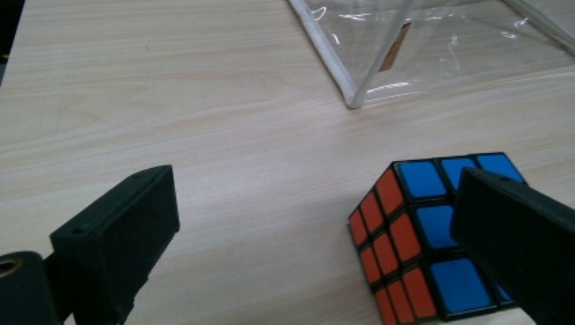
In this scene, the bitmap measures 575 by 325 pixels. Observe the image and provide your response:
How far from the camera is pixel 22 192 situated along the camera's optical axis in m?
0.156

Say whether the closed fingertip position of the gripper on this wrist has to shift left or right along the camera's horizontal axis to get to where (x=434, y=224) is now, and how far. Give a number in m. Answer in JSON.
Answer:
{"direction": "right", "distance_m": 0.042}

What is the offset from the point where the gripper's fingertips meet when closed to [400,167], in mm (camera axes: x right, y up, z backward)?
(34, 6, 0)

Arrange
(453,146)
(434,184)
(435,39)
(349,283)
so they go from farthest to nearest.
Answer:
(435,39)
(453,146)
(349,283)
(434,184)

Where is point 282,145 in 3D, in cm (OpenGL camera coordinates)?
(-0.3, 1.1, -18.9)

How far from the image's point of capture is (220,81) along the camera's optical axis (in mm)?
214

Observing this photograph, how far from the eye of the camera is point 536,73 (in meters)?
0.258

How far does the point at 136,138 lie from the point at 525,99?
0.294 m

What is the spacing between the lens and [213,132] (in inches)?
7.46

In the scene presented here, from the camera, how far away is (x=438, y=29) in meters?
0.281

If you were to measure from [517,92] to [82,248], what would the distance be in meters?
0.303

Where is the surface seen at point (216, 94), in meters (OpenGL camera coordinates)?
(-0.050, 0.048, -0.207)

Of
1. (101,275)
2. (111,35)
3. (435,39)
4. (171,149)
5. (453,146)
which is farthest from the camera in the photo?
(435,39)

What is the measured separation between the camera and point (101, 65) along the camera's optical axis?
212 millimetres

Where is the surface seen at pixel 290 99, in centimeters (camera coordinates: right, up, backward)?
(0.2, 4.5, -21.2)

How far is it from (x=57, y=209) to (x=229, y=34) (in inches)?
6.92

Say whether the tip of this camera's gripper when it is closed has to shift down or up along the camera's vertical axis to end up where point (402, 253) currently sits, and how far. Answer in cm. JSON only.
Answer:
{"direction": "down", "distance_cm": 2.7}

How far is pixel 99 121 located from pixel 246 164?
9.8 centimetres

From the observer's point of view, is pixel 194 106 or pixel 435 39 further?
pixel 435 39

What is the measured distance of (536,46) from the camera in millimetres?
281

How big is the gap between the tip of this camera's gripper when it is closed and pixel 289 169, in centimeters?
6.7

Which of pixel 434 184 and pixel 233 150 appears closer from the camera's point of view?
pixel 434 184

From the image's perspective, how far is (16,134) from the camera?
0.574 ft

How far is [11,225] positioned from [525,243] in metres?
0.209

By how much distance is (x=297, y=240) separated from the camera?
0.157 metres

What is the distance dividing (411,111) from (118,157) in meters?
0.199

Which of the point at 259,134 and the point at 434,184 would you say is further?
the point at 259,134
